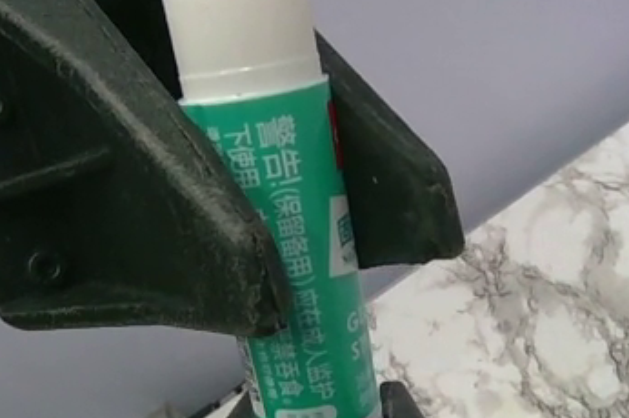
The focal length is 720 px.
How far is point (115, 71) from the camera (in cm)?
9.1
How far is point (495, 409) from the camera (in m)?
0.577
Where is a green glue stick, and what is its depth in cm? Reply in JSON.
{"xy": [255, 82], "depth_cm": 8.7}
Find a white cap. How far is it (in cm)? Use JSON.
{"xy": [239, 22], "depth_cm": 8.4}
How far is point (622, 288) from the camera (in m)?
0.600
